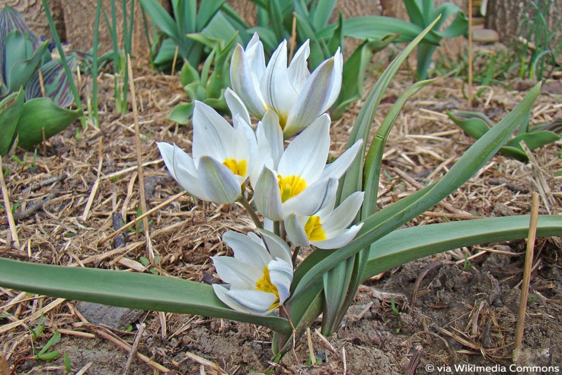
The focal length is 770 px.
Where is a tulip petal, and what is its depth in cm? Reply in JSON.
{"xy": [278, 84], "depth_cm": 37.1}
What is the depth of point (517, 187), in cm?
58.3
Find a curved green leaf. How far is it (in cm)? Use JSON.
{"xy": [431, 195], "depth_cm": 37.3}
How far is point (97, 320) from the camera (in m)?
0.461
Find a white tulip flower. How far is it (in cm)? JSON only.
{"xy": [284, 84], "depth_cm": 37.1}
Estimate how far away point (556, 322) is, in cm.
45.2
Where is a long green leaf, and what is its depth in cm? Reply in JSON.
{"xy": [355, 266], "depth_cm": 40.2}
